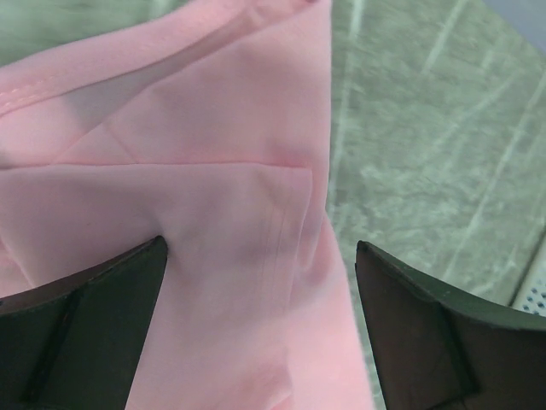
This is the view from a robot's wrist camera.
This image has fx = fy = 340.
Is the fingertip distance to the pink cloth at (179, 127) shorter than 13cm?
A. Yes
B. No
A.
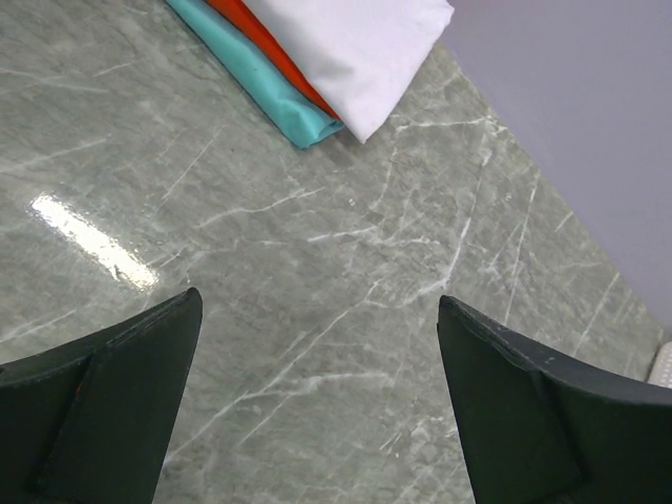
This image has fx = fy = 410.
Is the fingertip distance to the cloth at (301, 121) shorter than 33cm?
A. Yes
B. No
A.
